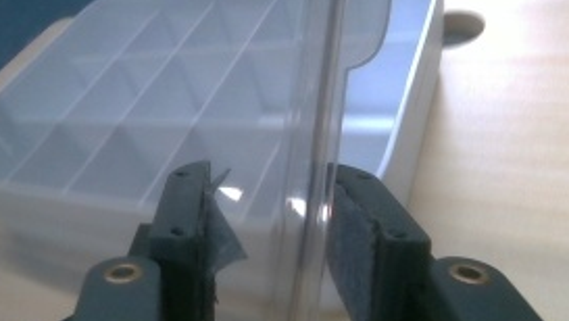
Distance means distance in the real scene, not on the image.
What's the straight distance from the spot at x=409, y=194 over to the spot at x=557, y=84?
Roughly 125 millimeters in a straight line.
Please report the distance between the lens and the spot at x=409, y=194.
It's roughly 261 millimeters from the lens.
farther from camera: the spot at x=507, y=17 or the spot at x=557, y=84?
The spot at x=507, y=17 sits farther back.
